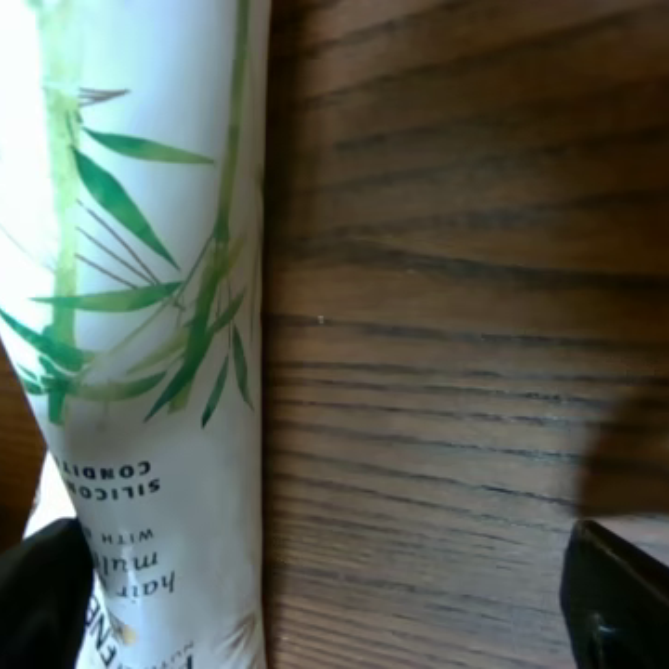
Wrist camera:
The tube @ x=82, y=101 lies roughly 0.072 meters from the fingertips.
